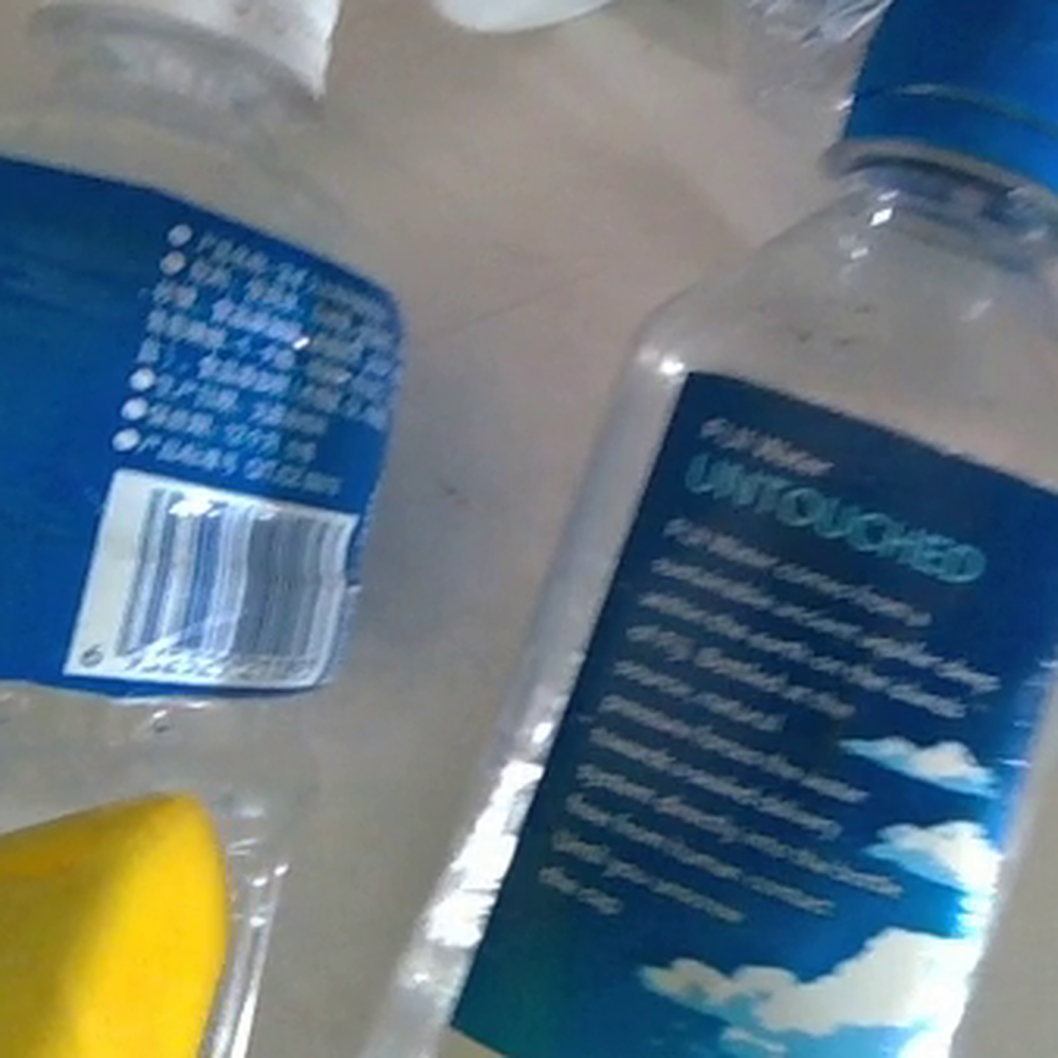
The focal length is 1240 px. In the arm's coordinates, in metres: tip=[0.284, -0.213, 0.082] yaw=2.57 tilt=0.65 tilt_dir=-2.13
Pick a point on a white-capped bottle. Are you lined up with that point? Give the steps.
White-capped bottle: pixel (17, 436)
Spot straight below the gripper: (724, 839)
Error right in the picture ≈ -0.060 m
Error up in the picture ≈ 0.034 m
Picture right, in the arm's axes = (cos(yaw), sin(yaw)) = (cos(2.57), sin(2.57)) = (-0.841, 0.541)
Picture up, in the arm's axes = (-sin(yaw), cos(yaw)) = (-0.541, -0.841)
Move = error right × picture right + error up × picture up = -0.060 × (-0.841, 0.541) + 0.034 × (-0.541, -0.841) = (0.032, -0.061) m
Target = tip + move = (0.284, -0.213) + (0.032, -0.061) = (0.316, -0.274) m
Length of the move = √(0.032² + (-0.061)²) = 0.069 m
Lined up (within 0.02 m)? 0.069 ≥ 0.02, so no
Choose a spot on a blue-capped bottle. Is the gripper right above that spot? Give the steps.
Blue-capped bottle: pixel (796, 687)
Spot straight below the gripper: (724, 839)
Error right in the picture ≈ 0.006 m
Error up in the picture ≈ 0.012 m
Picture right, in the arm's axes = (cos(yaw), sin(yaw)) = (cos(2.57), sin(2.57)) = (-0.841, 0.541)
Picture up, in the arm's axes = (-sin(yaw), cos(yaw)) = (-0.541, -0.841)
Move = error right × picture right + error up × picture up = 0.006 × (-0.841, 0.541) + 0.012 × (-0.541, -0.841) = (-0.012, -0.007) m
Target = tip + move = (0.284, -0.213) + (-0.012, -0.007) = (0.272, -0.220) m
Length of the move = √((-0.012)² + (-0.007)²) = 0.014 m
Lined up (within 0.02 m)? 0.014 < 0.02, so yes
